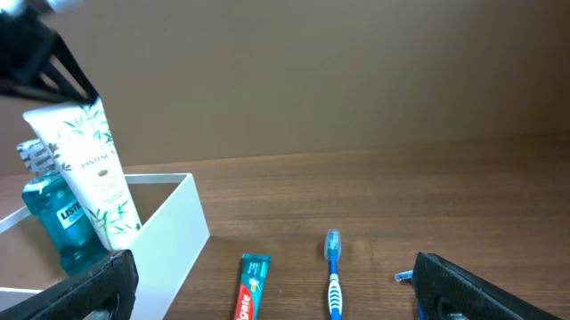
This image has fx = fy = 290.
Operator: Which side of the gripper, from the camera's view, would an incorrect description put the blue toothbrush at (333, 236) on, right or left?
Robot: left
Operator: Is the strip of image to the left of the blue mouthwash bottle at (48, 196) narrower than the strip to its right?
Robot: yes
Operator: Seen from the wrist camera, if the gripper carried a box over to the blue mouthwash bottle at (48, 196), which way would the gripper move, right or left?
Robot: left
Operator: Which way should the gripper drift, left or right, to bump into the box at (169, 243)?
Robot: left
